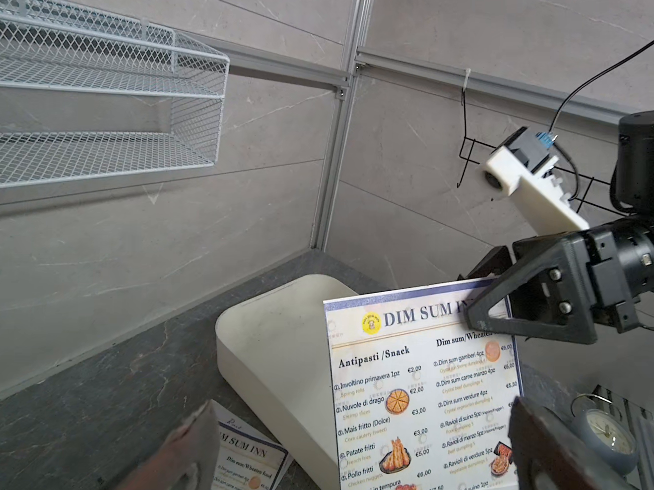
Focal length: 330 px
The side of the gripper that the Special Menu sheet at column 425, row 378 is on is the right.
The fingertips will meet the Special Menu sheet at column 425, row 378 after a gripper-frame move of 4.2 cm to the right, 9.4 cm down and 9.7 cm forward.
